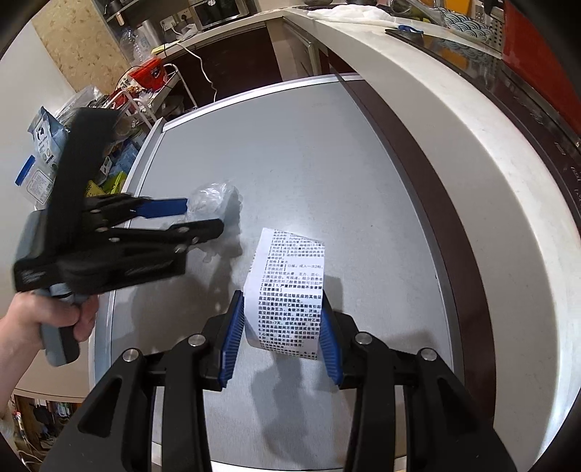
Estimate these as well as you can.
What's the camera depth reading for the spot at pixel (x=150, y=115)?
around 66.0 centimeters

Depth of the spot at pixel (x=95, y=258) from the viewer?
around 8.9 centimeters

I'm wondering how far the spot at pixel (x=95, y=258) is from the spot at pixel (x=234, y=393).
around 14.0 centimeters

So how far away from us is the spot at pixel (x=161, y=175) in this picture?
around 29.5 centimeters

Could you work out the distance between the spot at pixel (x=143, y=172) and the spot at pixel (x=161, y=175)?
around 5.8 centimeters

